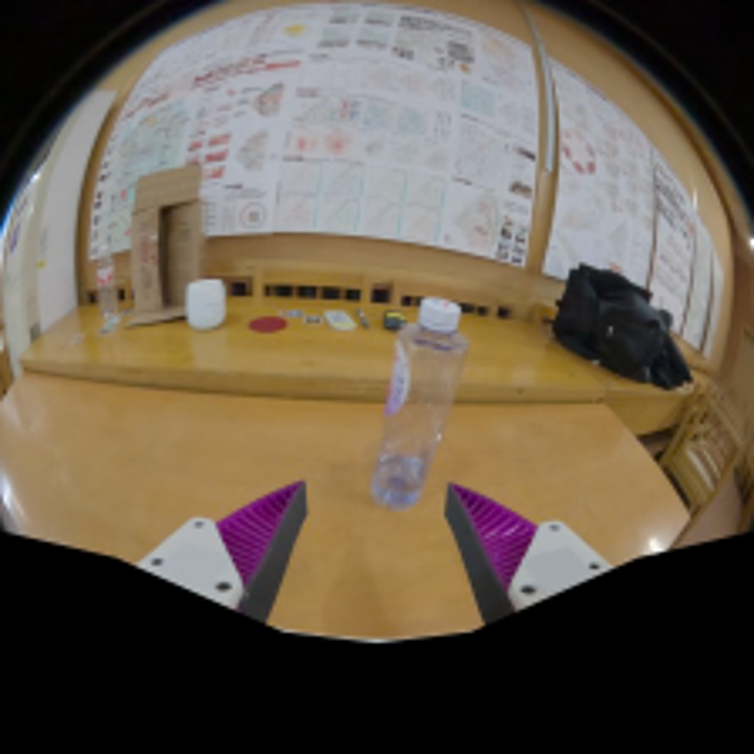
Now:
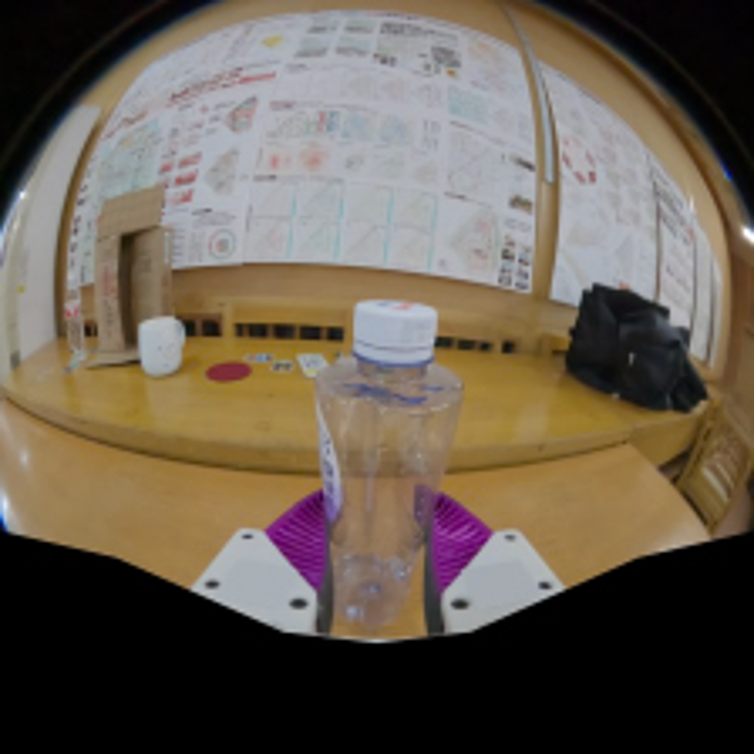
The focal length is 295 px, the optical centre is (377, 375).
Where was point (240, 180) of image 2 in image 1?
[270, 159]
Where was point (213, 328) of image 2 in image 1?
[242, 288]
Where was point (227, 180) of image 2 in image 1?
[257, 159]
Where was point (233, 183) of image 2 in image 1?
[263, 162]
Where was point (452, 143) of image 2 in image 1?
[461, 133]
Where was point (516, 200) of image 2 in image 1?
[516, 186]
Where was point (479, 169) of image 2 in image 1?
[484, 158]
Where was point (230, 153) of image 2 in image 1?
[259, 134]
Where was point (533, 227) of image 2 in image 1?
[530, 210]
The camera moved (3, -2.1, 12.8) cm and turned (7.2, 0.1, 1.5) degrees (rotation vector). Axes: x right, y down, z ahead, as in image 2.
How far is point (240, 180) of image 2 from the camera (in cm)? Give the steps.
Same point in image 1: (270, 159)
Lens distortion: too large to triangulate
Depth: about 57.7 cm
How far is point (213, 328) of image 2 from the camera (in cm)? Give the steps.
Same point in image 1: (242, 288)
Lens distortion: too large to triangulate
Depth: about 74.9 cm
